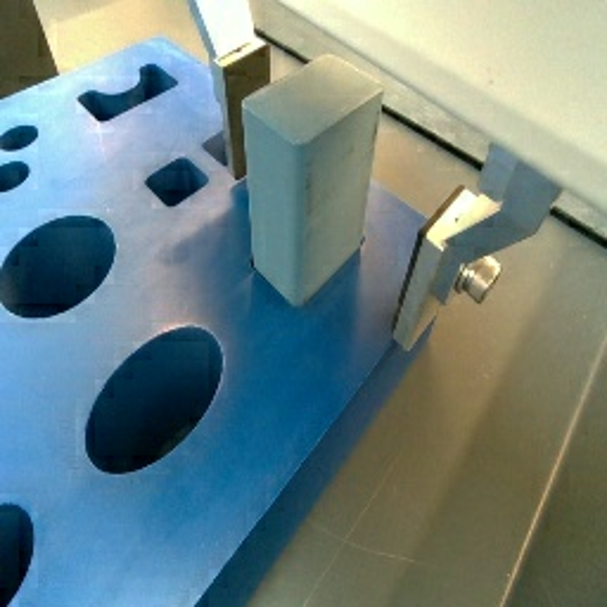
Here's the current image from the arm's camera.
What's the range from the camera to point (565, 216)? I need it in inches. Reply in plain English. 9.5 inches.
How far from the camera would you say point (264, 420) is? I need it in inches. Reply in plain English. Its depth is about 4.5 inches.
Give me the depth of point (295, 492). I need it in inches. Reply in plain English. About 4.6 inches.
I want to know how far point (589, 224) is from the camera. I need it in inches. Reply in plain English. 9.2 inches.
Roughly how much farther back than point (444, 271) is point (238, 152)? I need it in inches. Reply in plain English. 2.1 inches more distance.
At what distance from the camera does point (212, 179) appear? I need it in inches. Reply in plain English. 6.9 inches from the camera.
